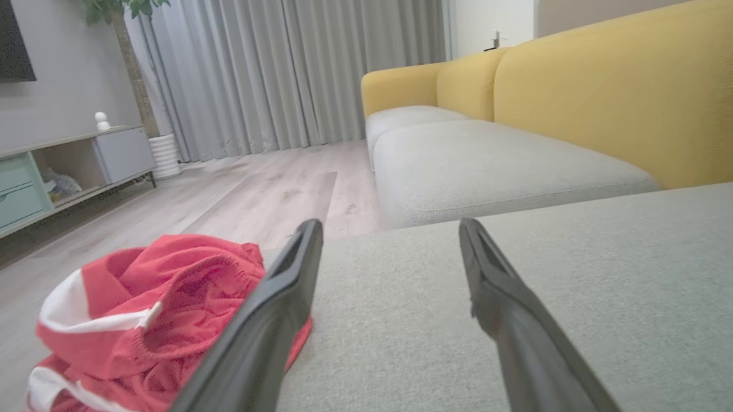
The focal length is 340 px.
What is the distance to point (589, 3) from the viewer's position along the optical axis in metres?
1.288

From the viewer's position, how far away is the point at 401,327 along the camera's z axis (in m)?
0.285

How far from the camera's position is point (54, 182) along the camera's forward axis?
2117 millimetres

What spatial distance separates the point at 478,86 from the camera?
176.5cm

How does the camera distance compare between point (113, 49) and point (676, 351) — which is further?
point (113, 49)

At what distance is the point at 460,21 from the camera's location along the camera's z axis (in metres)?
2.895

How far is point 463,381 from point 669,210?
38.1 cm

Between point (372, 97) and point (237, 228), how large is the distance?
1.693 m

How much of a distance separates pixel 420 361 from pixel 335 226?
1315 mm

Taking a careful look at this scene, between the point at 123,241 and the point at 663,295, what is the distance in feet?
6.869

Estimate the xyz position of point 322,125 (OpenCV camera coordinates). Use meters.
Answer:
(-0.477, -0.891, 3.778)

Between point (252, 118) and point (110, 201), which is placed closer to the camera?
point (110, 201)

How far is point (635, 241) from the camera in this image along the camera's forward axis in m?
0.338

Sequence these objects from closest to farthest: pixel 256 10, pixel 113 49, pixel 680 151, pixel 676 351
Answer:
pixel 676 351, pixel 680 151, pixel 113 49, pixel 256 10

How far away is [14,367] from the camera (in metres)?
0.947

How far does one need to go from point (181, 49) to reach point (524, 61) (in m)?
3.475

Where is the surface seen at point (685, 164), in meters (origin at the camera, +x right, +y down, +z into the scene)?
(0.654, -0.086, 0.636)

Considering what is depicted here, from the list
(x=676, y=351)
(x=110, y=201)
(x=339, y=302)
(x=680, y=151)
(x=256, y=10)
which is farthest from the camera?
(x=256, y=10)

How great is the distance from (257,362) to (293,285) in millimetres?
19

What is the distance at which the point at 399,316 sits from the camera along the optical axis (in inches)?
11.77

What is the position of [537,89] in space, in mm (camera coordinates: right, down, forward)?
(629, -430, 1202)

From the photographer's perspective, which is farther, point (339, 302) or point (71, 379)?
point (339, 302)

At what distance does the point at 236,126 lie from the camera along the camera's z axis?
375.9 cm
